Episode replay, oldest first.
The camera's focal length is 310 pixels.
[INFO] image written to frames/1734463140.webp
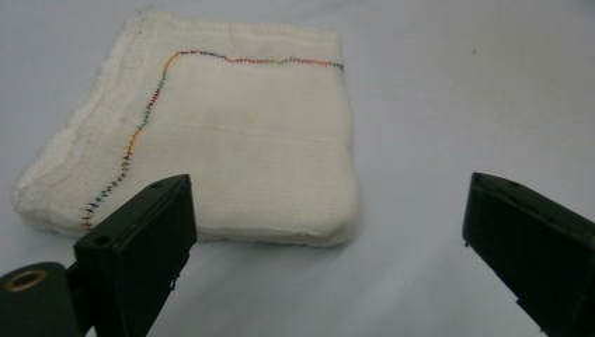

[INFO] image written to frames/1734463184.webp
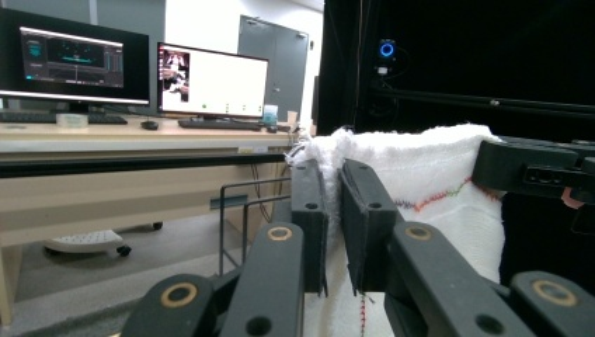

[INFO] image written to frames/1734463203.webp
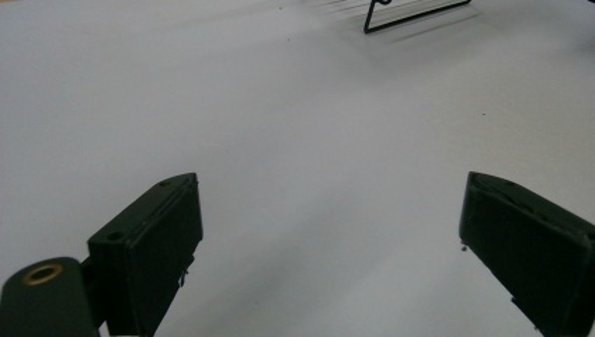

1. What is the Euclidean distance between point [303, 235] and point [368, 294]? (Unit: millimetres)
Looks like 44 millimetres.
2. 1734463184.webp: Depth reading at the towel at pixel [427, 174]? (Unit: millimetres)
About 141 millimetres from the camera.
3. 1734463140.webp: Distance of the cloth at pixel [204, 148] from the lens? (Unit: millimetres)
Estimated at 158 millimetres.
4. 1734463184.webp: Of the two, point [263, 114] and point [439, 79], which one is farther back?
The farther one is point [263, 114].
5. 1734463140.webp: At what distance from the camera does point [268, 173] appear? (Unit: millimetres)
That's 150 millimetres.
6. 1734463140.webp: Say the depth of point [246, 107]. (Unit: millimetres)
Approximately 175 millimetres.
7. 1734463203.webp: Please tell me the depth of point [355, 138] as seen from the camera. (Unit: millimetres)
That's 217 millimetres.
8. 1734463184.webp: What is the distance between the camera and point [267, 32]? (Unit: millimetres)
Depth: 4698 millimetres.
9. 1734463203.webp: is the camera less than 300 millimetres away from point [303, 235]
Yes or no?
yes
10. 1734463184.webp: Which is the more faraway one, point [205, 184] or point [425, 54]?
Point [205, 184], by depth.
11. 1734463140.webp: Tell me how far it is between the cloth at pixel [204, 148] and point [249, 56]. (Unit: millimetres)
Just about 77 millimetres.
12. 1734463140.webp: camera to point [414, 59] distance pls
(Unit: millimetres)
225 millimetres or so.
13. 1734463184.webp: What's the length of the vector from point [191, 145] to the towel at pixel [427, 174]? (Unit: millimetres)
It comes to 1331 millimetres.
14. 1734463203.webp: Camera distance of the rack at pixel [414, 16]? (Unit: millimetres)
Roughly 353 millimetres.
